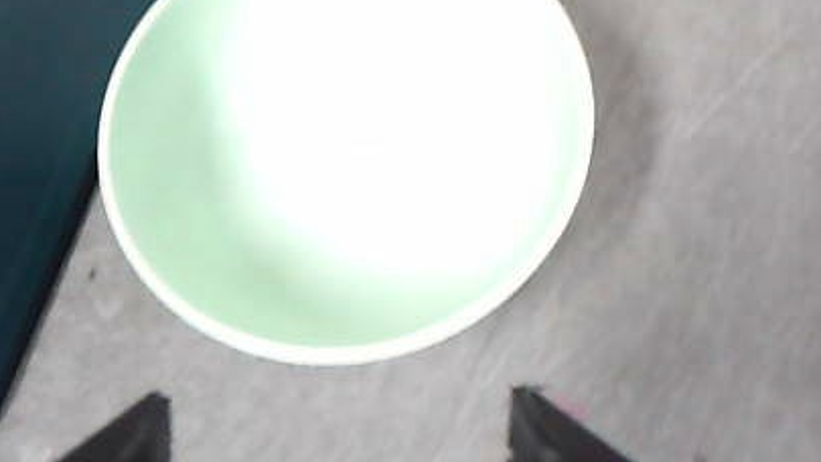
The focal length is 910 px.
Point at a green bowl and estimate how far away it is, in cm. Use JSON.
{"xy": [347, 132], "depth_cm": 31.2}
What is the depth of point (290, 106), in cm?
31.9
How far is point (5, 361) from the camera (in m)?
0.29
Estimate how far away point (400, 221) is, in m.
0.30
